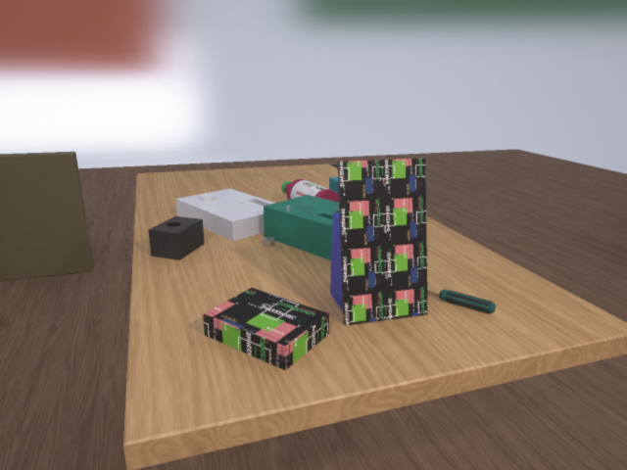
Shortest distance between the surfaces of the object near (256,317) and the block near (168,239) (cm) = 19.4
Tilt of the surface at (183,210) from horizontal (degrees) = 90
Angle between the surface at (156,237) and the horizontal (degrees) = 90
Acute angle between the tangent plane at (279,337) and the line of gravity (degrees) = 90
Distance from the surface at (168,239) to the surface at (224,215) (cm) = 13.2
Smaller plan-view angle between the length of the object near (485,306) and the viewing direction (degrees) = 57
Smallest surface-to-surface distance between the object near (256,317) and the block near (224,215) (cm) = 24.1
